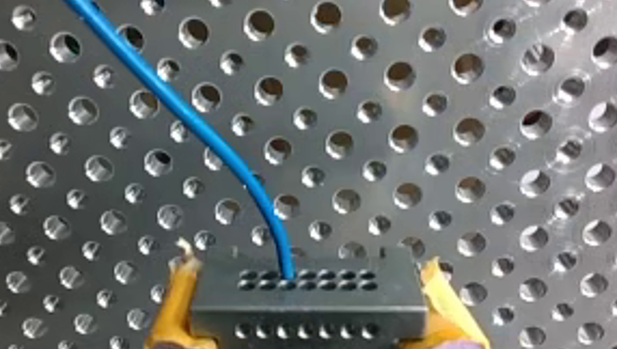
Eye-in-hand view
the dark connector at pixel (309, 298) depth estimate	4 inches
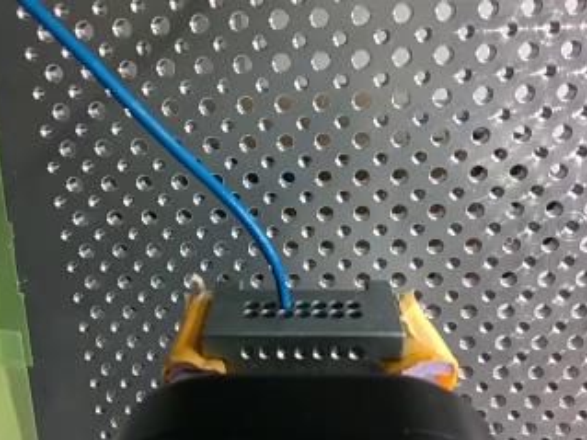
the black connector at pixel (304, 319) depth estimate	5 inches
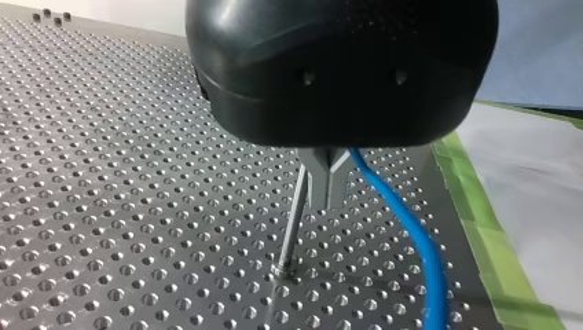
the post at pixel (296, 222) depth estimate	10 inches
